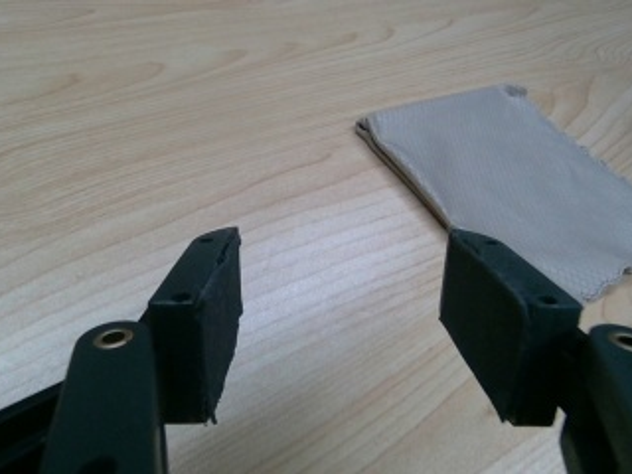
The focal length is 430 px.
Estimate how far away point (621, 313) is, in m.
0.18
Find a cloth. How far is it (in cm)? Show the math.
Position in the image: (510, 182)
Opposite edges: (416, 103), (627, 269)
Apparent size = sqrt((627 - 416)^2 + (269 - 103)^2) = 268 px
Actual size: about 13.3 cm
Depth = focal length * actual size / apparent size = 430 * 13.3 / 268 = 21.3 cm
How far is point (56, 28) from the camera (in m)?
0.23
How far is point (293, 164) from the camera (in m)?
0.20
